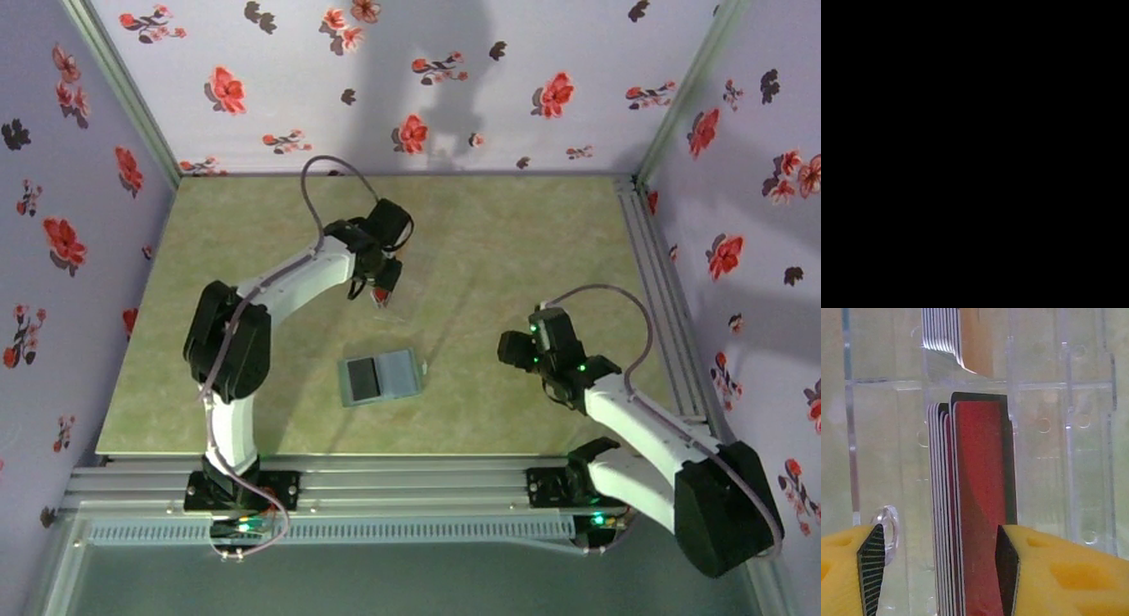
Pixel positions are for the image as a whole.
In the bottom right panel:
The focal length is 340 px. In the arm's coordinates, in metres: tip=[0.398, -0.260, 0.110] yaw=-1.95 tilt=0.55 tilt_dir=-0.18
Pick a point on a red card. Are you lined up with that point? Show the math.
Red card: pixel (979, 494)
Spot straight below the gripper: (938, 520)
Gap right in the picture: about 0.012 m
Gap up in the picture: about 0.008 m
Picture right, in the arm's axes = (cos(yaw), sin(yaw)) = (cos(-1.95), sin(-1.95)) = (-0.370, -0.929)
Picture up, in the arm's axes = (-sin(yaw), cos(yaw)) = (0.929, -0.370)
Move = gap right * picture right + gap up * picture up = 0.012 * (-0.370, -0.929) + 0.008 * (0.929, -0.370) = (0.003, -0.014) m
Target = tip + move = (0.398, -0.260) + (0.003, -0.014) = (0.401, -0.274) m
Length of the move = sqrt(0.003^2 + (-0.014)^2) = 0.014 m
Lined up (within 0.02 m)? 0.014 < 0.02, so yes
